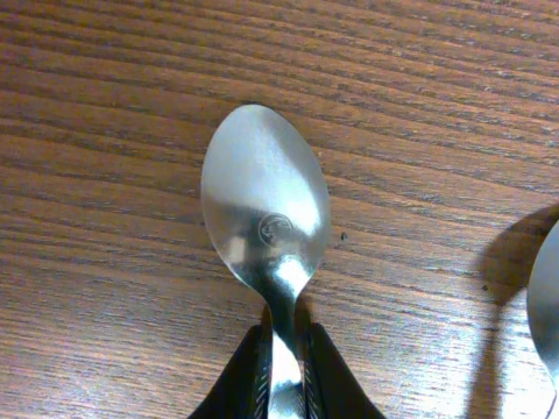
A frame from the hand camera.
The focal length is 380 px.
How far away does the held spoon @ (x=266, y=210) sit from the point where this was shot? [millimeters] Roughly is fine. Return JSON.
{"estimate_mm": 88}

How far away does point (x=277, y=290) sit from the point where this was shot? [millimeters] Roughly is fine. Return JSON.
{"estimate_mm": 91}

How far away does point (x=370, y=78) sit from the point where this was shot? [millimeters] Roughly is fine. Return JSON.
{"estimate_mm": 87}

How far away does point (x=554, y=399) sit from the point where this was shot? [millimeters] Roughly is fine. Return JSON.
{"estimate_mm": 98}

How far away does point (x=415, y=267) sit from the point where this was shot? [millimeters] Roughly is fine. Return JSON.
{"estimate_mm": 94}

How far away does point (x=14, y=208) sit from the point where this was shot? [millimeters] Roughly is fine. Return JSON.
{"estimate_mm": 97}

